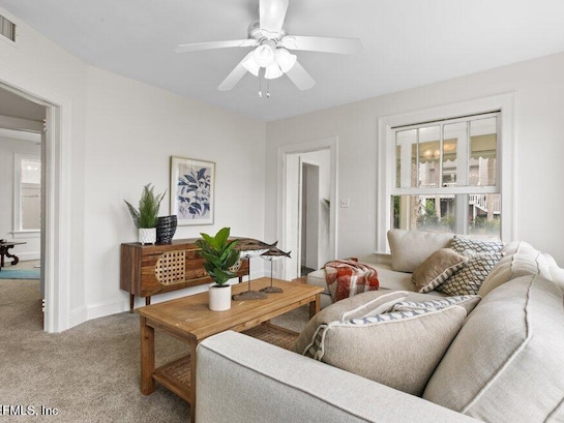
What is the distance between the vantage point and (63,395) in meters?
1.78

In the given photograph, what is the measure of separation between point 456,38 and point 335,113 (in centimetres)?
174

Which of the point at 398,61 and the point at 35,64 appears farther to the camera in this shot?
the point at 398,61

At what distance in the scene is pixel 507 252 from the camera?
2.24 m

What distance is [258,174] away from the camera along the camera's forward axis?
15.9 ft

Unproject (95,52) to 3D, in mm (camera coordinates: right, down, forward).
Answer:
(-1612, -1378, 2708)

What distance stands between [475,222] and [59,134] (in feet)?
12.9

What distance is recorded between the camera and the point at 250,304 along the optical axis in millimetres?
1935

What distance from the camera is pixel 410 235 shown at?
3138 mm

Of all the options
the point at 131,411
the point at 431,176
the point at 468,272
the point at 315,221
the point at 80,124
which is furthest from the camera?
the point at 315,221

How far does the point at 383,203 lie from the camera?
12.1 ft

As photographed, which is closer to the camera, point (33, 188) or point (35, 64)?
point (35, 64)

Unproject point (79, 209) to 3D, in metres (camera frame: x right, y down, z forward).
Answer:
(-1.86, -0.02, 2.87)

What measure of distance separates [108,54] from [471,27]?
9.60 feet

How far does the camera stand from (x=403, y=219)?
368 cm

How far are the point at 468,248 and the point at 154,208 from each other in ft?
9.30

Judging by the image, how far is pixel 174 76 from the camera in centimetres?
321

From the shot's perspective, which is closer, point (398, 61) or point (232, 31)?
point (232, 31)

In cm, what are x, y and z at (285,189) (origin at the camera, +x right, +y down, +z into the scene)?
(4, -32, 472)

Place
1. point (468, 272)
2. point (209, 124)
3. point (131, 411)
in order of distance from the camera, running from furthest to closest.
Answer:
point (209, 124) > point (468, 272) > point (131, 411)

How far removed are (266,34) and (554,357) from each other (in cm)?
212

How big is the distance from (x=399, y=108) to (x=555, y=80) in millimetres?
1295

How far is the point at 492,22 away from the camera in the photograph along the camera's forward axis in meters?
2.30
